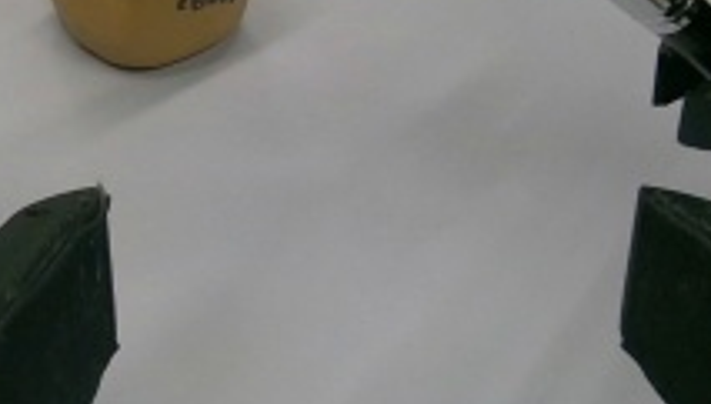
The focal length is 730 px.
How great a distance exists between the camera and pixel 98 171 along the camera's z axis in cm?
25.1

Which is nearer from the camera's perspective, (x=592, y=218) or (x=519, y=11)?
(x=592, y=218)

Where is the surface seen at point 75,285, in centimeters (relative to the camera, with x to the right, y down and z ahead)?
(-3.3, 1.0, 8.2)

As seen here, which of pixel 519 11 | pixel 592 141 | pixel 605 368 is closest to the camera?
pixel 605 368

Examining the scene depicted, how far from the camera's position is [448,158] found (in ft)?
0.988

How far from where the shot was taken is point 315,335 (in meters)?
0.228

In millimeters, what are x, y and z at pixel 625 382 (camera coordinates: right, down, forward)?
(88, 59, 246)

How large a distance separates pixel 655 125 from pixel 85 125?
258 millimetres

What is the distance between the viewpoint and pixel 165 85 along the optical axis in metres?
0.290

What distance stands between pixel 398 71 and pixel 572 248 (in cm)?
11.2

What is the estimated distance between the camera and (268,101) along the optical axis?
298mm

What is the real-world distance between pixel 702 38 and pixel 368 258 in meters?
0.125

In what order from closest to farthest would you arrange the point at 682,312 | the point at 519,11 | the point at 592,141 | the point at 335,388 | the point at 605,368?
the point at 682,312 → the point at 335,388 → the point at 605,368 → the point at 592,141 → the point at 519,11

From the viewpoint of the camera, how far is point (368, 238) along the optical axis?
10.28 inches

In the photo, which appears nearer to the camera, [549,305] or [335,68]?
[549,305]

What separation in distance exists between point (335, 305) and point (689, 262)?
0.524 feet

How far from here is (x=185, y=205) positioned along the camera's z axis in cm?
25.1

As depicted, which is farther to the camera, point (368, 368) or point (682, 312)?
point (368, 368)

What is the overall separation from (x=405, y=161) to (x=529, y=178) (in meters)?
0.053

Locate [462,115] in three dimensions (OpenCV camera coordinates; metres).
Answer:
(0.046, -0.038, 0.323)

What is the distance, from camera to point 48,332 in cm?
7.5

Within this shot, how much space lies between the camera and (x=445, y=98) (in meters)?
0.329

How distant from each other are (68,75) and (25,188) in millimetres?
63
